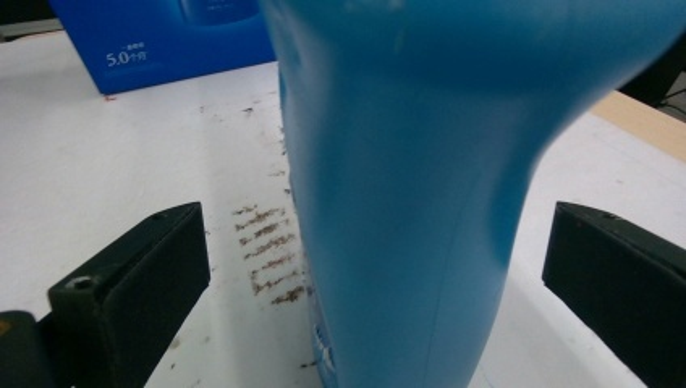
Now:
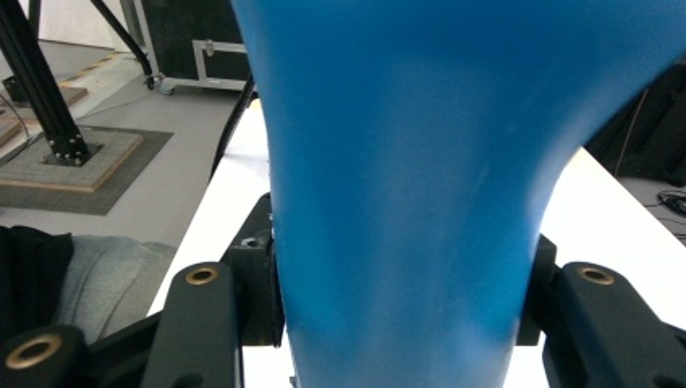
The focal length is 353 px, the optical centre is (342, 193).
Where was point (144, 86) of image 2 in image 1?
out of view
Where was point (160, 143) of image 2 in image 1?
out of view
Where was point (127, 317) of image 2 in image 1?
out of view
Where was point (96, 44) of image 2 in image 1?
out of view
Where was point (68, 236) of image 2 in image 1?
out of view
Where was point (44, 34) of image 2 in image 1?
out of view
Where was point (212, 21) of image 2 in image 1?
out of view
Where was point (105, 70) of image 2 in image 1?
out of view
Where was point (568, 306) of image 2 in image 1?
on the gripper
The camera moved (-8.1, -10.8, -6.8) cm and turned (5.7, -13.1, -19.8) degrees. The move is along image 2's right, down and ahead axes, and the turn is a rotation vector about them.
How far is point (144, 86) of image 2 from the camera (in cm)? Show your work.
Match in image 1: out of view, so can't triangulate
Depth by eye ≈ 220.5 cm
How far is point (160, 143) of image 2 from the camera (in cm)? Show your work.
Match in image 1: out of view, so can't triangulate
Depth by eye ≈ 172.3 cm
